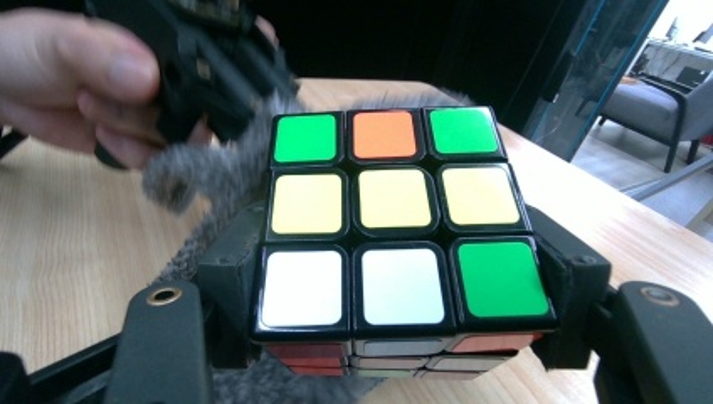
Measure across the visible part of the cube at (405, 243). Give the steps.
True size ≈ 6.0 cm
Edges: (263, 243), (533, 243)
Size in the image = 533 - 263 = 270 px
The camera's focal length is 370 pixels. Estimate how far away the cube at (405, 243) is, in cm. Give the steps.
Depth = focal length · true size / size in the image = 370 · 6.0 / 270 = 8.2 cm
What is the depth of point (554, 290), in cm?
7.3
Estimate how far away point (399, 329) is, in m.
0.072
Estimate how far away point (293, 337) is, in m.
0.073
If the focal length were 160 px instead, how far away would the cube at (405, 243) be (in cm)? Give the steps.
Depth = focal length · true size / size in the image = 160 · 6.0 / 270 = 3.6 cm
